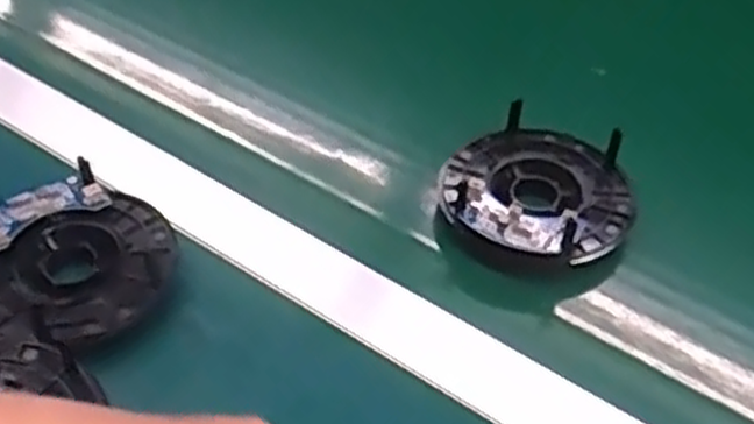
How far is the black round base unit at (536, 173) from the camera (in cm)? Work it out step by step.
Edge pixels: (438, 186), (631, 187)
Physical span ≈ 10.5 cm
Span in pixels = √((631 - 438)² + (187 - 186)²) = 193 px
Focal length ≈ 910 px
Distance = focal length · physical span / span in pixels = 910 · 10.5 / 193 = 49.5 cm
